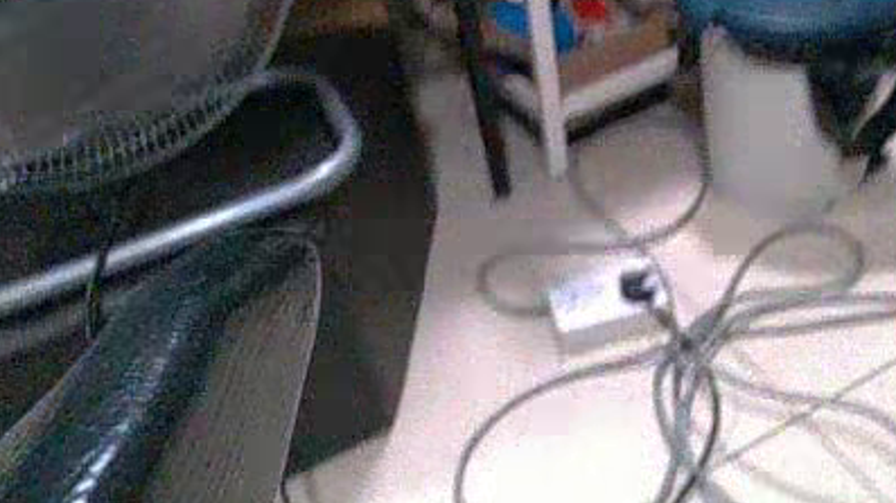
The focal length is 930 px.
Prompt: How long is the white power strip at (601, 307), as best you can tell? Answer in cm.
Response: 13.4 centimetres.

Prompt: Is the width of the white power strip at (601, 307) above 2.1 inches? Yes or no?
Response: Yes.

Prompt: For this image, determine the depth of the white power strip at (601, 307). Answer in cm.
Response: 103.7 centimetres.

